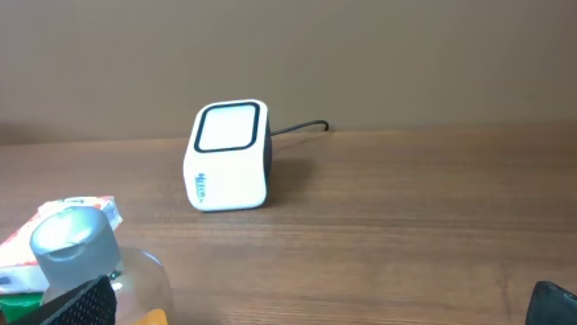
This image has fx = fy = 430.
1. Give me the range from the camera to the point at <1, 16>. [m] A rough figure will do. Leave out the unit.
0.67
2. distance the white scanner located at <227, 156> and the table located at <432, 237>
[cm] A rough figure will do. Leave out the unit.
23
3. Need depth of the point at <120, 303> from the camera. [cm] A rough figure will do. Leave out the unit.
21
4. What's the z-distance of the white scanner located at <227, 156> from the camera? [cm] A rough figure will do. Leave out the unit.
47
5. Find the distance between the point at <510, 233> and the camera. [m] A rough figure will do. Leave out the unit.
0.38
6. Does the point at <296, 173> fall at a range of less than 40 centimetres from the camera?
No
